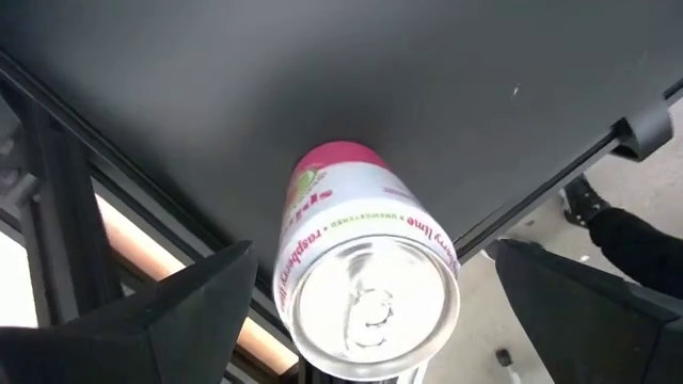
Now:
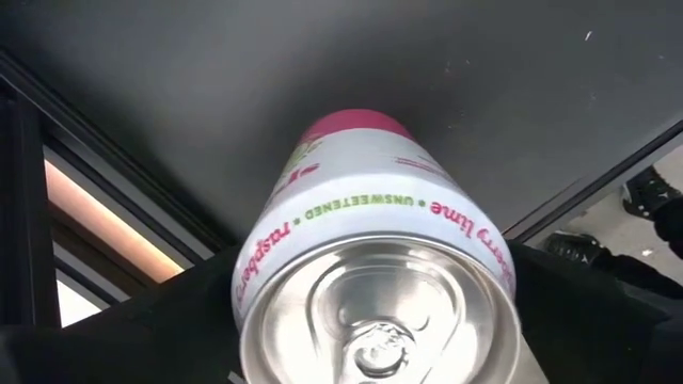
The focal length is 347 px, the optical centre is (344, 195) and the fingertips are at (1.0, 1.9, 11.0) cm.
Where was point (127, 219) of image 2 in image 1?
[161, 241]
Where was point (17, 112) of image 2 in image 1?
[68, 145]
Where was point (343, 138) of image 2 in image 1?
[342, 170]
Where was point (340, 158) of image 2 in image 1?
[346, 186]
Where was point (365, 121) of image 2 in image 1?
[356, 153]
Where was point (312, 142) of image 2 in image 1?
[316, 170]
